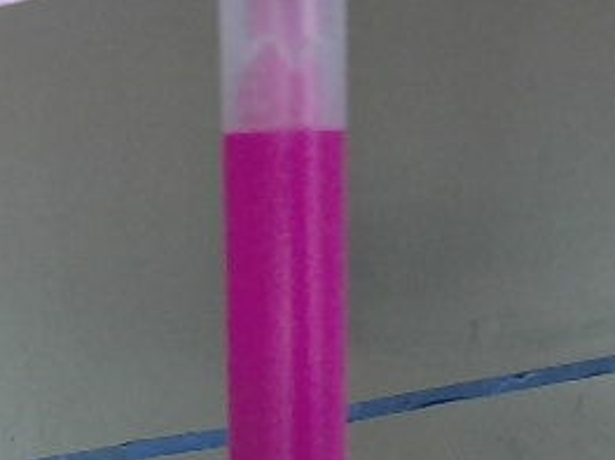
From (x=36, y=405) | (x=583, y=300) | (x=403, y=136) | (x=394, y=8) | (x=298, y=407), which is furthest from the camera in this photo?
(x=583, y=300)

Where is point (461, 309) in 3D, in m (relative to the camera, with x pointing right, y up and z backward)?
(0.054, -0.028, -0.390)

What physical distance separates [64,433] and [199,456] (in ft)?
0.180

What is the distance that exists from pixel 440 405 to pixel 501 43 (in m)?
0.153

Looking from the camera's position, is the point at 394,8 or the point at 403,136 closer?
the point at 394,8

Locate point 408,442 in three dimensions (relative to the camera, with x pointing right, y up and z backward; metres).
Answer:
(0.040, -0.084, -0.428)

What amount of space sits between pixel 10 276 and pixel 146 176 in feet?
0.175

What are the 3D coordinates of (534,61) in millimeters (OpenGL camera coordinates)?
(66, 49, -333)

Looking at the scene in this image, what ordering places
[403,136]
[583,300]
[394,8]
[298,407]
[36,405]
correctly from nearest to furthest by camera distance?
[298,407]
[394,8]
[403,136]
[36,405]
[583,300]

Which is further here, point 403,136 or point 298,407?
point 403,136

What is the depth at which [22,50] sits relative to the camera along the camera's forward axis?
28.5 centimetres

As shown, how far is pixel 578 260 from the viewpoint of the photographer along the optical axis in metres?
0.391

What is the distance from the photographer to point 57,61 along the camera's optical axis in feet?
0.949

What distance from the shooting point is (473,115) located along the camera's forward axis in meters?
0.339

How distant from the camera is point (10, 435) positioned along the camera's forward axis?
1.206ft

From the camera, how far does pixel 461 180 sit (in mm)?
353

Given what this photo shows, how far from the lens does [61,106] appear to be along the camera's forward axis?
0.298m

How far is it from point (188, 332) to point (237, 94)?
0.783 feet

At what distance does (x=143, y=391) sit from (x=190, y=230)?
0.229 ft

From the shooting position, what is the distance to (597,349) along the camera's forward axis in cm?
42.4

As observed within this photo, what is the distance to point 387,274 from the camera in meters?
0.370

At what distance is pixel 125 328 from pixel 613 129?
0.551 feet
